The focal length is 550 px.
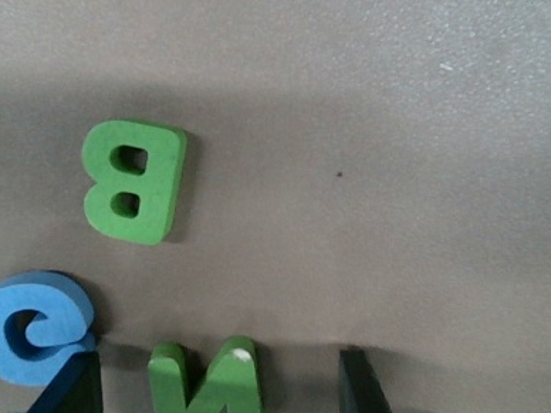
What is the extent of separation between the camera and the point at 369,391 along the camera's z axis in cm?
13.2

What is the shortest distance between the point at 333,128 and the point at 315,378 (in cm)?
7.0

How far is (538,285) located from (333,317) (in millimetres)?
55

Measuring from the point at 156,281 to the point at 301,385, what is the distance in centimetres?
5.0

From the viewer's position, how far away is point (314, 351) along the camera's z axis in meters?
0.156

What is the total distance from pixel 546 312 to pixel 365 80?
0.079 metres

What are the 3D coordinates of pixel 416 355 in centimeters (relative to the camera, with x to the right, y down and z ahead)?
(3.9, 4.1, 15.5)

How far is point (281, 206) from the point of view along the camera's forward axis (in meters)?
0.148

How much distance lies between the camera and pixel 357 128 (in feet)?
0.469

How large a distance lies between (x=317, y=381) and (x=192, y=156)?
72mm

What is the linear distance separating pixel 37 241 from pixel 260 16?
8.7 cm

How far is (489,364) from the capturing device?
0.155 m

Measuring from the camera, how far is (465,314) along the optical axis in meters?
0.152

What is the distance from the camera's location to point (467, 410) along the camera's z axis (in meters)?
0.158

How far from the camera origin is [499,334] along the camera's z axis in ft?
0.502

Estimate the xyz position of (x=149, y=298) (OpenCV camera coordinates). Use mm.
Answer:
(-35, 26, 154)

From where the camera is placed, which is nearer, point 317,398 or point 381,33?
point 381,33

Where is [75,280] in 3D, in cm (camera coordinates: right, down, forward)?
(-5.6, 2.1, 15.4)

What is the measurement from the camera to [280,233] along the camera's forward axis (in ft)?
0.489
